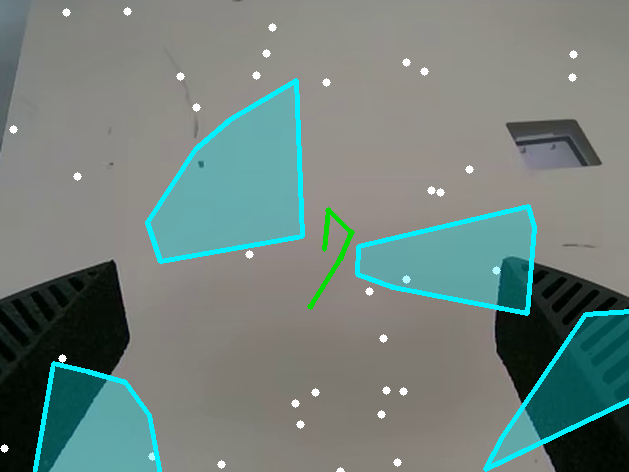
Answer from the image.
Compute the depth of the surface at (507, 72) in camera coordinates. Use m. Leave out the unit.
0.479

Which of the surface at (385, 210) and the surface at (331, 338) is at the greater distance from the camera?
surface at (385, 210)

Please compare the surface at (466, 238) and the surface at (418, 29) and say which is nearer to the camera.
surface at (466, 238)

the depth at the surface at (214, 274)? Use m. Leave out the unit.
0.339

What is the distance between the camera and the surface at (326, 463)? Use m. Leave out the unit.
0.276

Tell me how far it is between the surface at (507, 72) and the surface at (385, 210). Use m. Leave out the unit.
0.197

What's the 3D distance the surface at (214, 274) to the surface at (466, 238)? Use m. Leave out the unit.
0.162

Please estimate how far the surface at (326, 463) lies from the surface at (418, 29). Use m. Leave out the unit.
0.384

